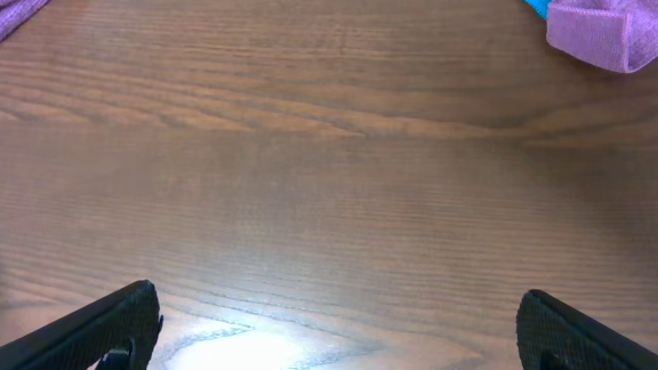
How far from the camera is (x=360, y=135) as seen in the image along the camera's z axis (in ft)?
1.129

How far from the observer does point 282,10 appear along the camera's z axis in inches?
15.03

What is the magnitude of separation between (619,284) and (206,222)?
1.165 ft

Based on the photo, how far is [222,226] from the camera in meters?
0.347

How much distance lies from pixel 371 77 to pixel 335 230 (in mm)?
150

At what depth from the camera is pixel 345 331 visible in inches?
12.36

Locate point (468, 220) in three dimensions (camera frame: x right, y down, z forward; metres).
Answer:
(0.120, 0.031, 0.316)

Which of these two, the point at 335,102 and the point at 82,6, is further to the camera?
the point at 82,6

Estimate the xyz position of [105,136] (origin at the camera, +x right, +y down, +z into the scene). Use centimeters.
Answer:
(-23.1, -5.0, 38.4)

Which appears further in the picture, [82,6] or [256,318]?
[82,6]

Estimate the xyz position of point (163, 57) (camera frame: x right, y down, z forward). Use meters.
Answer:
(-0.174, -0.135, 0.391)

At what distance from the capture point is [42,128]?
397 mm

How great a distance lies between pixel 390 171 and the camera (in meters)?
0.334

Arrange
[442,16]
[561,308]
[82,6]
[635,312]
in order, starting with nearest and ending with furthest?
1. [561,308]
2. [635,312]
3. [442,16]
4. [82,6]

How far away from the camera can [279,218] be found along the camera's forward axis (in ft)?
1.118

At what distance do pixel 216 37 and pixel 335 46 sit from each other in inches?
5.01

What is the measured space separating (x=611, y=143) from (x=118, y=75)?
0.482 m

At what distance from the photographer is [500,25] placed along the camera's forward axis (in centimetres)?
34.4

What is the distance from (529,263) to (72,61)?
502mm

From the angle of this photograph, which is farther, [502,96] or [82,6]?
[82,6]

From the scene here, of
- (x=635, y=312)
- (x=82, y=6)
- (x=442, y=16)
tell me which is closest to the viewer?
(x=635, y=312)

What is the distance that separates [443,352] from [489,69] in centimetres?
25.3

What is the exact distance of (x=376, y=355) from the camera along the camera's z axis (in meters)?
0.307
